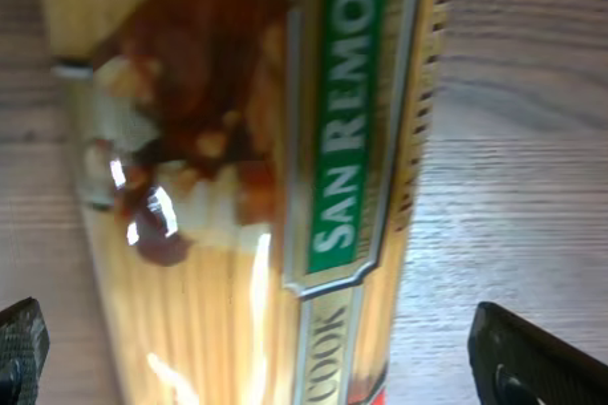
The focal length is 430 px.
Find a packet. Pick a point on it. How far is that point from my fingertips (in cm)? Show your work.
Where the fingertips would meet: pixel (258, 322), depth ≈ 9.5 cm
Packet: pixel (246, 37), depth ≈ 7.6 cm
Ahead = object depth − fingertip depth = 7.6 − 9.5 = -1.9 cm
Right of the fingertips ≈ -0.2 cm
Down from the fingertips ≈ -5.7 cm
Total distance = √(ahead² + right² + down²) = √((-1.9)² + (-0.2)² + (-5.7)²) = 6.0 cm
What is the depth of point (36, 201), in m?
0.124
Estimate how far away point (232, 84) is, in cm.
7.9
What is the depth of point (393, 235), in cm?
10.6
